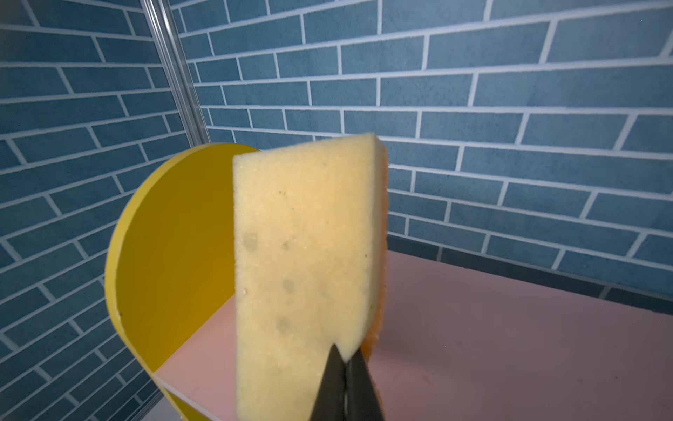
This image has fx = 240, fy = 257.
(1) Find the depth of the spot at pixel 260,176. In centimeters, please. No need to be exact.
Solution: 10
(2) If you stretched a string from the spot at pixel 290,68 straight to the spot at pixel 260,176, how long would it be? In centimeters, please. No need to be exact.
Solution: 38
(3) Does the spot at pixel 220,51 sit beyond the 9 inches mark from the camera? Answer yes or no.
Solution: Yes.
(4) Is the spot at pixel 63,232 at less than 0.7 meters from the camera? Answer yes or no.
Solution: Yes.
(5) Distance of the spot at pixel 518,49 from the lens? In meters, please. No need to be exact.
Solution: 0.26
